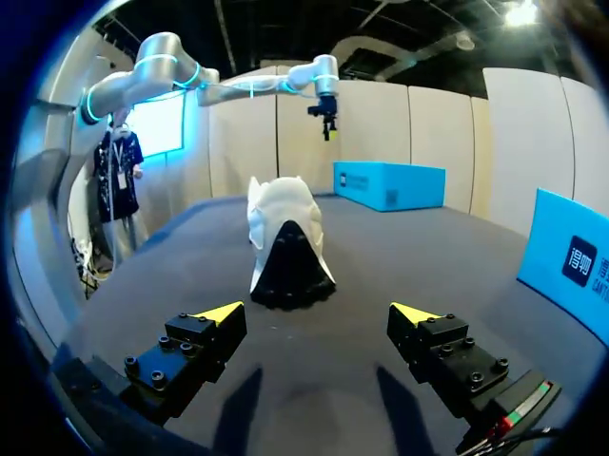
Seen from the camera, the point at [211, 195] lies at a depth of 188cm.
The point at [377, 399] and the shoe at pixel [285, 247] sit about 14cm from each other.
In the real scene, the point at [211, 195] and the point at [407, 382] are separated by 219cm, point to point.
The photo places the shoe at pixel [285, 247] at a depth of 17cm.
